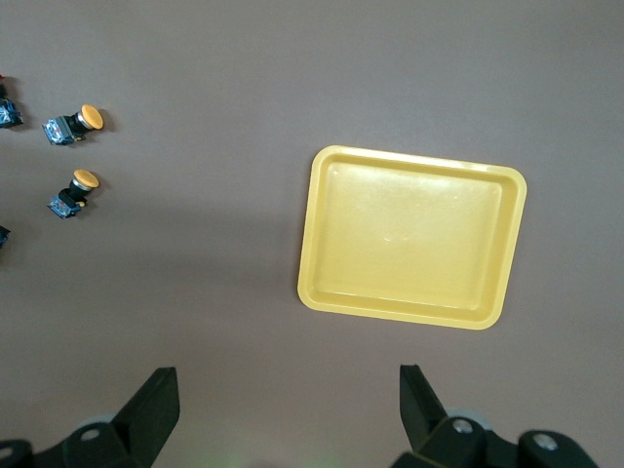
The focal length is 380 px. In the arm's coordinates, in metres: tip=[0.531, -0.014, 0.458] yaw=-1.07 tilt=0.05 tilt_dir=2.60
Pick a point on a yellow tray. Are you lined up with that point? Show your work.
Yellow tray: pixel (310, 234)
Where the gripper would land: (317, 233)
Gap right in the picture ~ -0.010 m
Gap up in the picture ~ 0.000 m
Picture right, in the arm's axes = (cos(yaw), sin(yaw)) = (cos(-1.07), sin(-1.07)) = (0.480, -0.877)
Picture up, in the arm's axes = (-sin(yaw), cos(yaw)) = (0.877, 0.480)
Move = gap right * picture right + gap up * picture up = -0.010 * (0.480, -0.877) + 0.000 * (0.877, 0.480) = (-0.005, 0.009) m
Target = tip + move = (0.531, -0.014) + (-0.005, 0.009) = (0.526, -0.005) m
Length of the move = sqrt((-0.005)**2 + 0.009**2) = 0.010 m
Lined up (within 0.02 m)? 0.010 < 0.02, so yes
